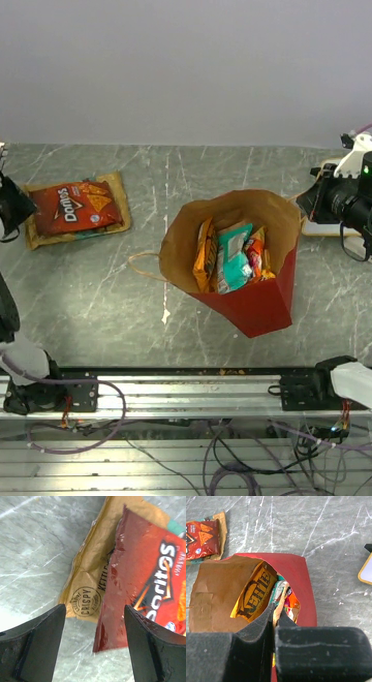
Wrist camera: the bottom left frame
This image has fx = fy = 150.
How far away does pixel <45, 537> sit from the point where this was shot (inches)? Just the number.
8.3
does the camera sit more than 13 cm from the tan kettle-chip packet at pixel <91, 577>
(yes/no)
Yes
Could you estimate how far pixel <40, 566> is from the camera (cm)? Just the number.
21.7
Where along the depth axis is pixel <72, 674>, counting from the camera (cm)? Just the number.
26.5
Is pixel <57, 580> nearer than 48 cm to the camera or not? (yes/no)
Yes
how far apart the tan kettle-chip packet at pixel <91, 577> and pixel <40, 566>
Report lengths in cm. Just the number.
7.3
